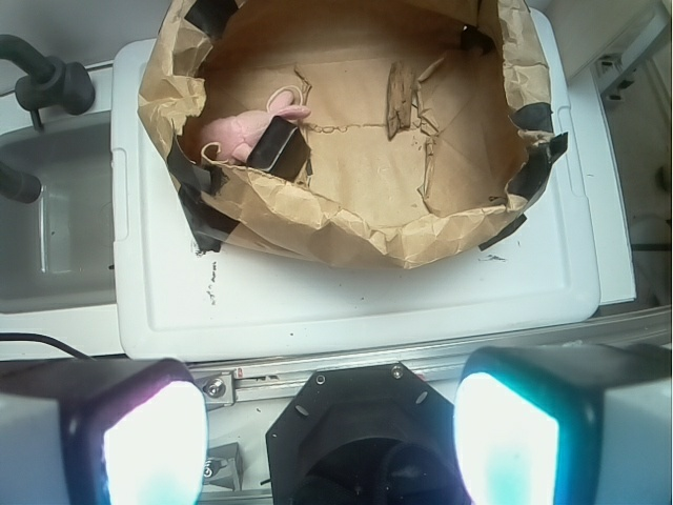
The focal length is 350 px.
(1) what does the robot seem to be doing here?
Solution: picking items from a paper bag
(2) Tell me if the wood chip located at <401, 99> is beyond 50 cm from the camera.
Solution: No.
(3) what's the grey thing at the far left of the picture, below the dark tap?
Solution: a sink basin
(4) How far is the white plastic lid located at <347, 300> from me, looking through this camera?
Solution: 28.7 cm.
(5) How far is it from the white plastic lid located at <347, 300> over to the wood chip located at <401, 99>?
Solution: 17.9 cm.
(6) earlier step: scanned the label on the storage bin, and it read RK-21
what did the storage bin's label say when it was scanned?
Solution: the storage bin's label said RK-21.
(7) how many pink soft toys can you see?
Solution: one
